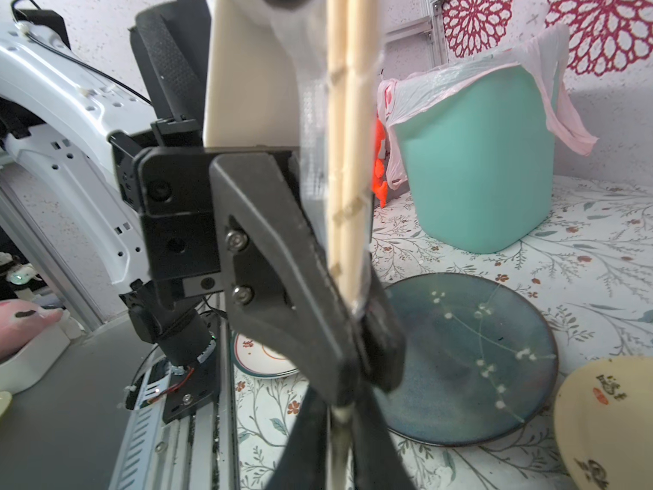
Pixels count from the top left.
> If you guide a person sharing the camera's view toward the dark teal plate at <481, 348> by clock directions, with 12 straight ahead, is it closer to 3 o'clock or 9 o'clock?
3 o'clock.
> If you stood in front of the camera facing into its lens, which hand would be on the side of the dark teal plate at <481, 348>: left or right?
Left.
